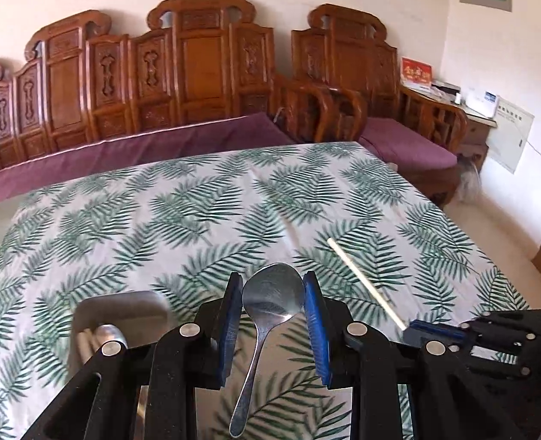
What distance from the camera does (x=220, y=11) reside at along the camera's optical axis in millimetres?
935

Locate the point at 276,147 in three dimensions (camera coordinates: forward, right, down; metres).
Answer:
(0.676, 0.015, -0.190)

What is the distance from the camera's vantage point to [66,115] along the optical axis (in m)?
0.92

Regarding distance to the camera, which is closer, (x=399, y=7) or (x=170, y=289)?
(x=170, y=289)

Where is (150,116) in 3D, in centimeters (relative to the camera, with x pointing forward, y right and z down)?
(107.0, -55.9, -47.7)

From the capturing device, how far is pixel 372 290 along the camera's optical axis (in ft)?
1.09

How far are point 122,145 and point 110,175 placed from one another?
1.660 feet

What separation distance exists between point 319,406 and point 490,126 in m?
1.84

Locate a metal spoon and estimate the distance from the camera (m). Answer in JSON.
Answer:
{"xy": [269, 304], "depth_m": 0.124}

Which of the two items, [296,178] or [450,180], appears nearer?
[296,178]

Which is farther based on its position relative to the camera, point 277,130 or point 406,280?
point 277,130

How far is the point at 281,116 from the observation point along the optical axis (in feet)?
3.63

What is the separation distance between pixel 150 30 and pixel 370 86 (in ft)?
3.99

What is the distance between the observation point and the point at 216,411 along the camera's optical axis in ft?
0.69

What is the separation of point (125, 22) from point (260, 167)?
42.97 inches

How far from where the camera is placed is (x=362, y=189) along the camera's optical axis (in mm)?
537

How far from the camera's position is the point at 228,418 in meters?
0.20

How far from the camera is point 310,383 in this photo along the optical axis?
0.782 ft
